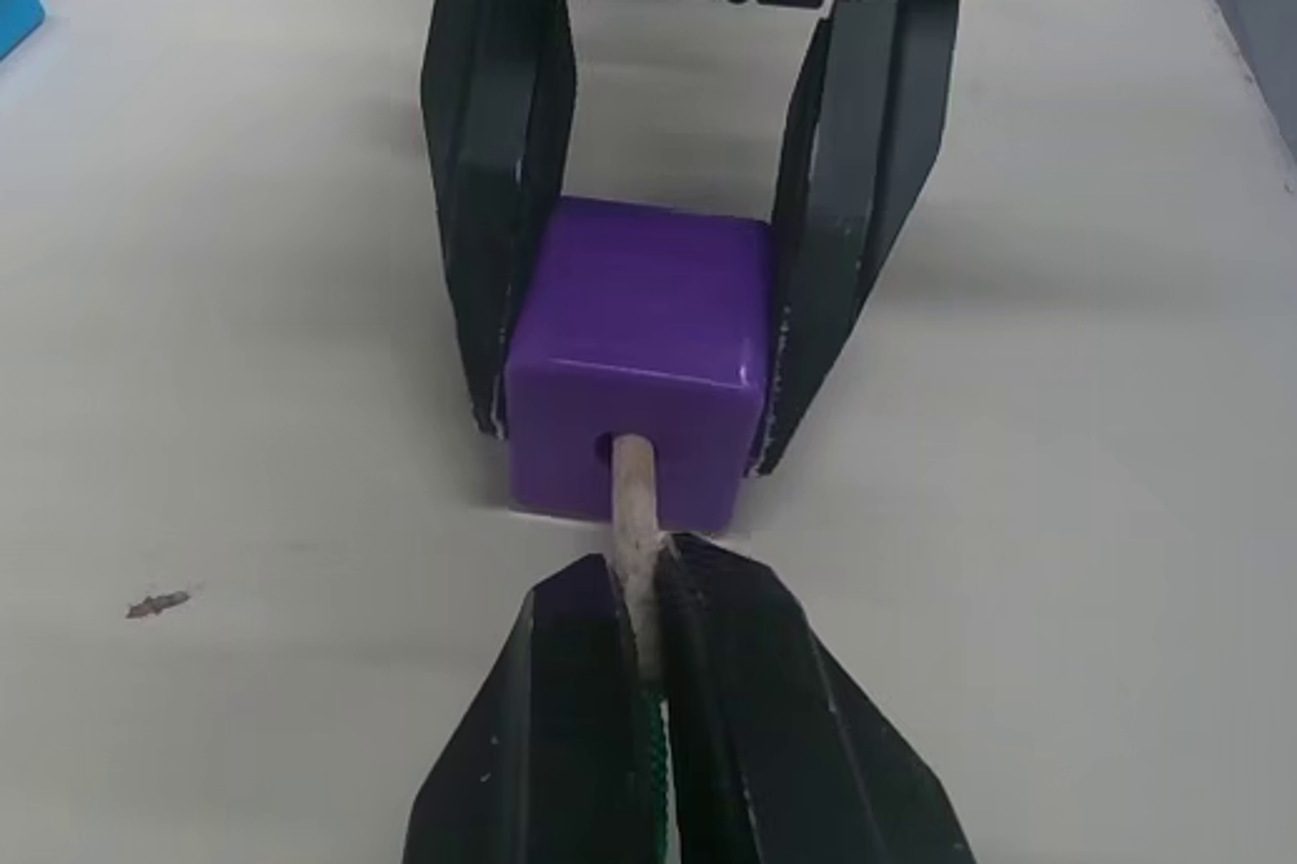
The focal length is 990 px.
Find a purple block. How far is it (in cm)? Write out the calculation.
Position in the image: (647, 384)
Edge pixels: (510, 350), (766, 380)
Size in pixels = √((766 - 510)² + (380 - 350)²) = 258 px
Physical size ≈ 2.9 cm
Depth = focal length × physical size / size in pixels = 990 × 2.9 / 258 = 11.1 cm
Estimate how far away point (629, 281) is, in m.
0.116
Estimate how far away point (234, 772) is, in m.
0.109
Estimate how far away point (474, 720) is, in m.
0.074
